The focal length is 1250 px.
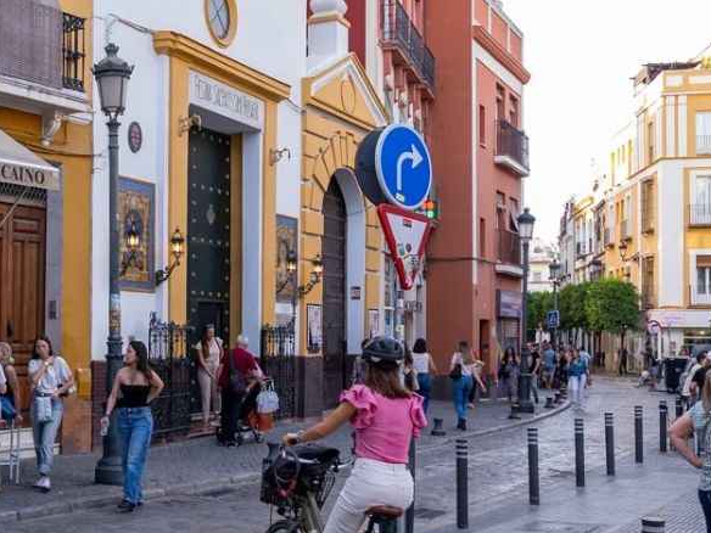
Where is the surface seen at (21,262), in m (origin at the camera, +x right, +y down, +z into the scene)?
(-4.27, -0.05, 15.58)

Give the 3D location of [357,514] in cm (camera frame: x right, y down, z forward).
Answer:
(-1, 126, 646)

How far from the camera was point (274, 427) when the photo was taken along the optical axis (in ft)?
71.5

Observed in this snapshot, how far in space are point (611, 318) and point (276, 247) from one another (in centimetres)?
5145

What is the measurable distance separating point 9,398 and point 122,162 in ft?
17.0

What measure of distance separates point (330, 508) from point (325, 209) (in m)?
19.3

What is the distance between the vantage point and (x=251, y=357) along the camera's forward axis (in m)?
19.5

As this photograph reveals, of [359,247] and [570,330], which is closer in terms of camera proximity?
[359,247]

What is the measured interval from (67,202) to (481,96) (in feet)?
79.3

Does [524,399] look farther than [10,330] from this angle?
Yes

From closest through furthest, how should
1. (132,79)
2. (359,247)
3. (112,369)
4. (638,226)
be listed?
(112,369) < (132,79) < (359,247) < (638,226)

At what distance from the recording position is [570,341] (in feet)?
268

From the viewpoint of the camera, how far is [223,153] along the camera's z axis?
21.8 metres

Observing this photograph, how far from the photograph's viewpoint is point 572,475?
17360 mm

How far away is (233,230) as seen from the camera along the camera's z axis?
2191 centimetres

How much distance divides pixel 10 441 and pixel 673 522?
7.29 m

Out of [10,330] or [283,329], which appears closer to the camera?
[10,330]

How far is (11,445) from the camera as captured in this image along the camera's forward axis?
46.4 ft

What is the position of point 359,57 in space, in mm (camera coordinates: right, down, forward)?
(15, -4661, 28462)

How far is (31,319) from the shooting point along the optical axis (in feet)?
51.6

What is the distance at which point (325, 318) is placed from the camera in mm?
25662

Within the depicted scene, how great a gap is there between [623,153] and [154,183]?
203 ft

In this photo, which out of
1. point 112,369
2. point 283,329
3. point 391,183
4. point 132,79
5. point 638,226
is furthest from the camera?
point 638,226
